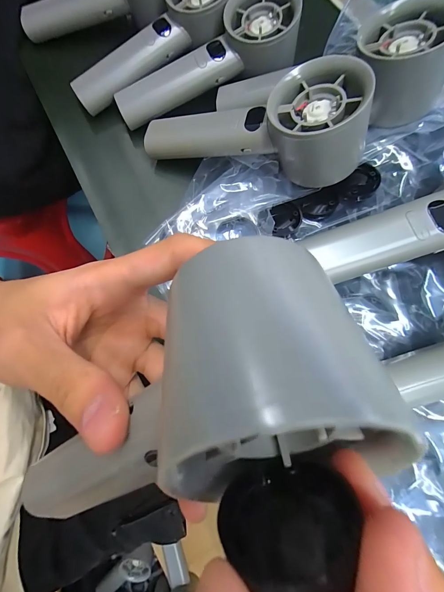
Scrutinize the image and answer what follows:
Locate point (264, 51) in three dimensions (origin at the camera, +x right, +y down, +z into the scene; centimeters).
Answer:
(3.1, -18.8, 20.1)

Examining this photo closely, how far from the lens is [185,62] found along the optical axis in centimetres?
21.3

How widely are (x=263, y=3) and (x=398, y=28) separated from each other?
10.0cm

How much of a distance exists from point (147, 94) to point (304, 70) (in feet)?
0.41

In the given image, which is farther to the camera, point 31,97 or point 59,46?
point 31,97

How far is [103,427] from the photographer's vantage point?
0.09 meters

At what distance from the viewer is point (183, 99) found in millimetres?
222

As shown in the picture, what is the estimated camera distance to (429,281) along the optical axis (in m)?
0.20

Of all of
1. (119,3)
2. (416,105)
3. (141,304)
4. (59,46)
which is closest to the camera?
(141,304)

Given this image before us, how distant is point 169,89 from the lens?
21.7 cm

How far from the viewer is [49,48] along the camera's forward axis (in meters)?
0.25

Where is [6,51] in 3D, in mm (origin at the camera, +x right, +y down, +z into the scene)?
(-211, -239, 236)

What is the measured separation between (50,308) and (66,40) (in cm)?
30.2

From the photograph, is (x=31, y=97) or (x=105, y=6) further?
(x=31, y=97)

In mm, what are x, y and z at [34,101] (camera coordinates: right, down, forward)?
(-210, -218, 279)

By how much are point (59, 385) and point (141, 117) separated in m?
0.22

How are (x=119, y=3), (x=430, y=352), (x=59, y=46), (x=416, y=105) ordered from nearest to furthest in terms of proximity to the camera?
(x=430, y=352) → (x=416, y=105) → (x=119, y=3) → (x=59, y=46)

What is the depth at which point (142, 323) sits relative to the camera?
137mm

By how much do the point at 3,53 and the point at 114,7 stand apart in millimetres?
118

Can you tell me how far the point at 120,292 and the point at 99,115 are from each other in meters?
0.21

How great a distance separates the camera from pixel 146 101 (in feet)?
0.71

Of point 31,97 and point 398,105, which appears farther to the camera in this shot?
point 31,97

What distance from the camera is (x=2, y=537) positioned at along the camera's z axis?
0.871 feet
